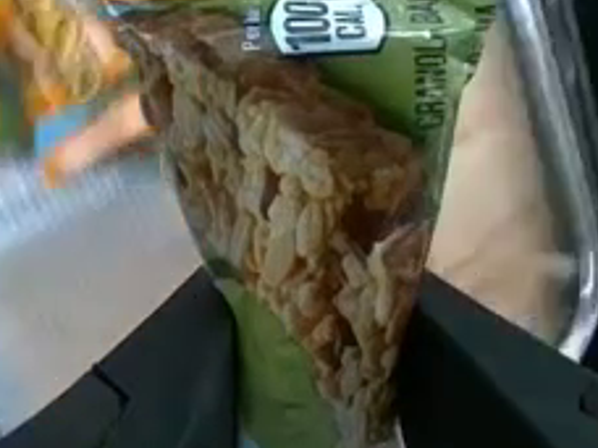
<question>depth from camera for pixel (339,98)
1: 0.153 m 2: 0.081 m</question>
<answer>2</answer>
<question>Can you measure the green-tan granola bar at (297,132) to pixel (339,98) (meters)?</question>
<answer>0.006 m</answer>
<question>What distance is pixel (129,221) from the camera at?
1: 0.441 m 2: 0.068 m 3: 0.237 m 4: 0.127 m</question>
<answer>3</answer>
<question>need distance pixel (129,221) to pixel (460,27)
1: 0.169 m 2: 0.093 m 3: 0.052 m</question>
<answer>1</answer>
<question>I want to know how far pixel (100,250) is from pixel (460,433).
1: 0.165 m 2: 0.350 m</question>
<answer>1</answer>
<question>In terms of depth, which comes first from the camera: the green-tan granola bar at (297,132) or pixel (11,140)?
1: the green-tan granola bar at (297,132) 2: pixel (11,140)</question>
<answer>1</answer>
